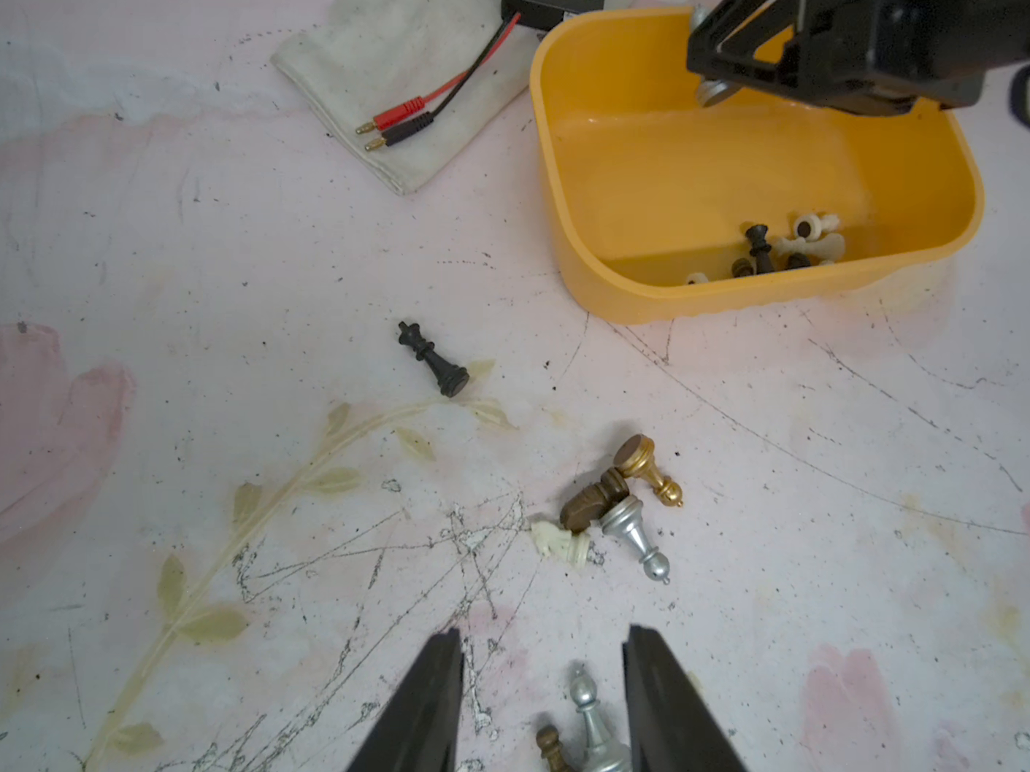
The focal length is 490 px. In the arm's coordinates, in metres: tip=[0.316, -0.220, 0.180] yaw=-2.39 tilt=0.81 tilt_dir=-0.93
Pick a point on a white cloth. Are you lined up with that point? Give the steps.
White cloth: at (398, 54)
Where the gripper would land if lowered straight down: (506, 602)
Gap right in the image ≈ -0.076 m
Gap up in the image ≈ 0.304 m
Image right, in the arm's axes = (cos(yaw), sin(yaw)) = (cos(-2.39), sin(-2.39)) = (-0.731, -0.683)
Image up, in the arm's axes = (-sin(yaw), cos(yaw)) = (0.683, -0.731)
Move = gap right × image right + gap up × image up = -0.076 × (-0.731, -0.683) + 0.304 × (0.683, -0.731) = (0.263, -0.170) m
Target = tip + move = (0.316, -0.220) + (0.263, -0.170) = (0.579, -0.390) m
Distance to move = √(0.263² + (-0.170)²) = 0.313 m
Lined up (within 0.02 m)? 0.313 ≥ 0.02, so no
